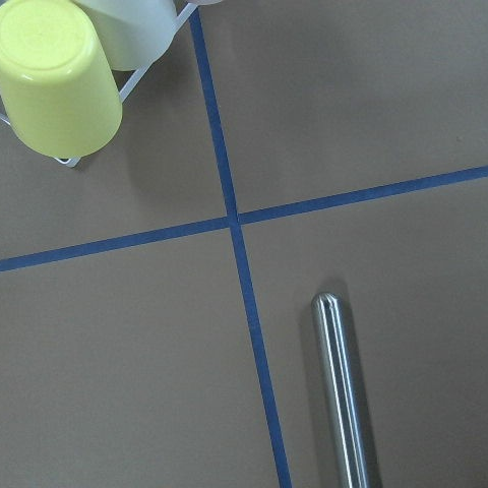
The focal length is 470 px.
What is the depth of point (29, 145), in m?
0.315
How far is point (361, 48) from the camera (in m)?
0.413
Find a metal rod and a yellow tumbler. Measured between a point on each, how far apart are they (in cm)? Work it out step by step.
Metal rod: at (326, 305), depth ≈ 38.7 cm
Yellow tumbler: at (60, 96), depth ≈ 26.7 cm
Gap in the image plane ≈ 21.5 cm
Depth gap = 38.7 - 26.7 = 12.0 cm
Straight-line distance = √(gap in the image plane² + depth gap²) = √(21.5² + 12.0²) = 24.6 cm
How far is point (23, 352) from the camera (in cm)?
39.7
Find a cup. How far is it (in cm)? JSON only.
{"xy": [136, 29], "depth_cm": 29.6}
